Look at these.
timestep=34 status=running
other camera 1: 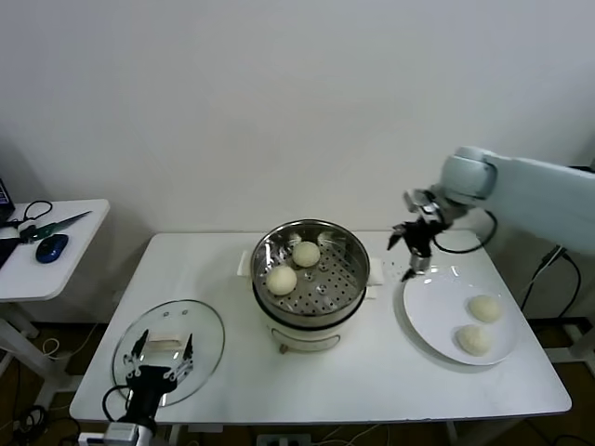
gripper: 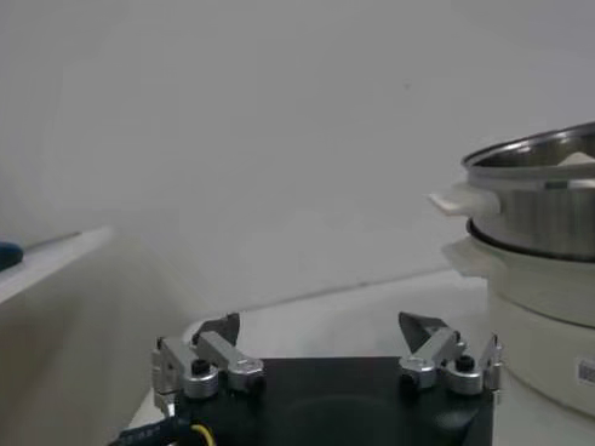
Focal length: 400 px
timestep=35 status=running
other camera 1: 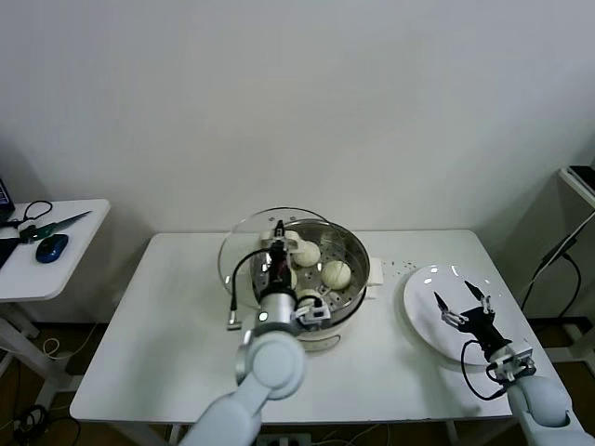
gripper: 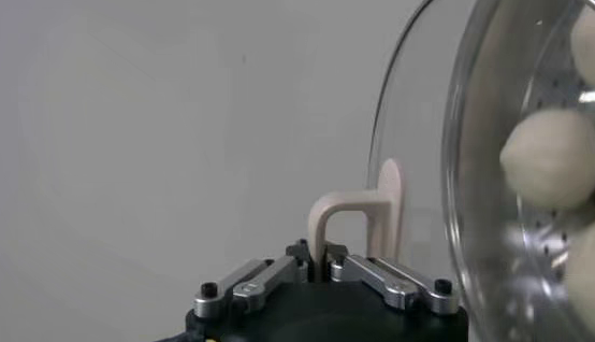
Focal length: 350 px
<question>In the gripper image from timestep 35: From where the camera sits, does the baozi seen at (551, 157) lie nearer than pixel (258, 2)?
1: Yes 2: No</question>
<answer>1</answer>
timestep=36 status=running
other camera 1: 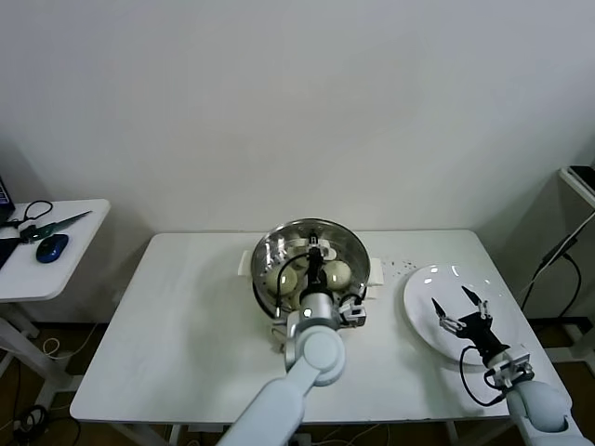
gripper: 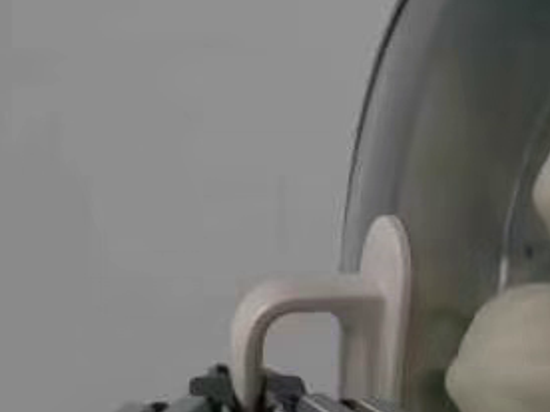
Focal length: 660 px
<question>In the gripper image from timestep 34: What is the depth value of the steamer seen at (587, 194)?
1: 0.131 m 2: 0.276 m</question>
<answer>2</answer>
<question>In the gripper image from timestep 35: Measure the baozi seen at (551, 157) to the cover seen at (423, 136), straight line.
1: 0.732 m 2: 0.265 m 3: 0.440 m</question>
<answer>2</answer>
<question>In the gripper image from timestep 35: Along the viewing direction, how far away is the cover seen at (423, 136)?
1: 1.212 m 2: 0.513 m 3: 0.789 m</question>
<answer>2</answer>
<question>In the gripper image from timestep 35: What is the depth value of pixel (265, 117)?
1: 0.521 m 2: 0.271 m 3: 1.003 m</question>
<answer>1</answer>
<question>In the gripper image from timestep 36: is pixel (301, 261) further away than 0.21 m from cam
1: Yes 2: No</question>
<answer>1</answer>
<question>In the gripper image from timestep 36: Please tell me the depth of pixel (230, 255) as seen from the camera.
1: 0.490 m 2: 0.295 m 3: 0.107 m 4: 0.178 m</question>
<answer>1</answer>
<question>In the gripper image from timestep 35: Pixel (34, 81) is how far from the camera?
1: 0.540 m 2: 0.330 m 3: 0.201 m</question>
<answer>1</answer>
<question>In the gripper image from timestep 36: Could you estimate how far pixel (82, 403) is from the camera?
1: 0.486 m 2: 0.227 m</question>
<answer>1</answer>
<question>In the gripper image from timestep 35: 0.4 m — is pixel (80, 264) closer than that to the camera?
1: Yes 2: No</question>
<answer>2</answer>
